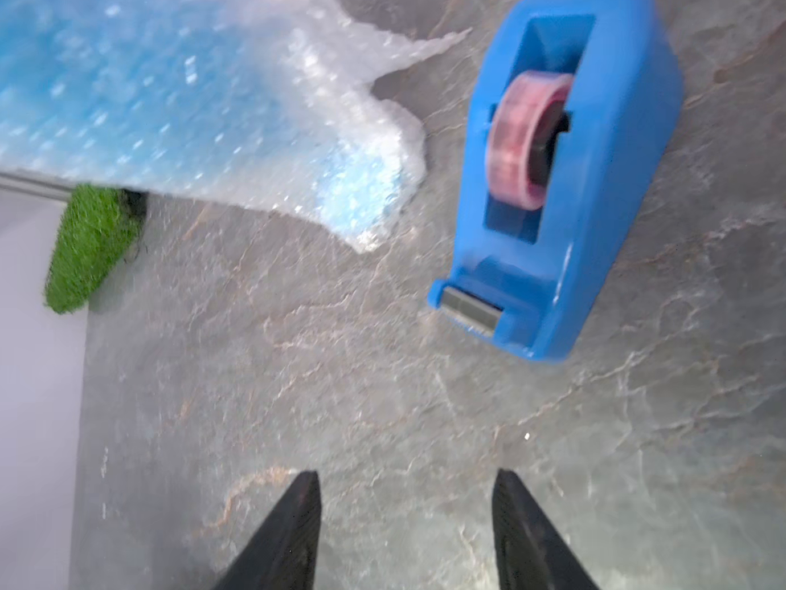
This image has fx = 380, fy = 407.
1. To drag the blue tape dispenser toward the centre of the photo, which way should it be pulled, right or left?
Options: right | left
left
2. Which side edge of the image is the bubble wrap at (x=147, y=68) close to, right or left?
Options: left | right
left
3. Suppose the blue tape dispenser gets flicked horizontally so it crosses the whole picture before leaving. Does it go right or left?
Options: left | right
left
